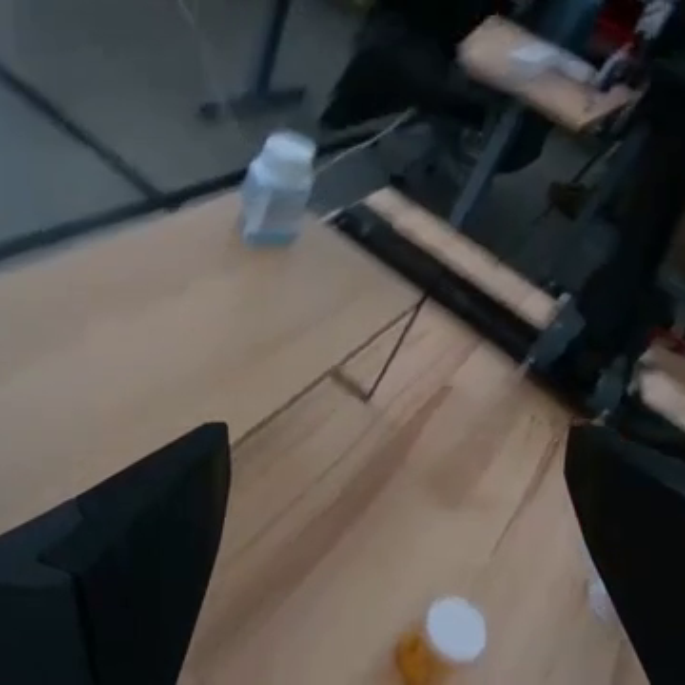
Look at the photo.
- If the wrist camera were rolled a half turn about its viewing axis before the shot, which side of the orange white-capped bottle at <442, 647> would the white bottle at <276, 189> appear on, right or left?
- right
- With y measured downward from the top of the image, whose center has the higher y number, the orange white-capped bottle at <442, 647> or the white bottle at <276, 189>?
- the orange white-capped bottle
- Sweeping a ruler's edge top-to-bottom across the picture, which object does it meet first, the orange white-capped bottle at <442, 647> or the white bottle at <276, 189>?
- the white bottle
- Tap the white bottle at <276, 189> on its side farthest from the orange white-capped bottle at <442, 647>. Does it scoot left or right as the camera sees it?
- right
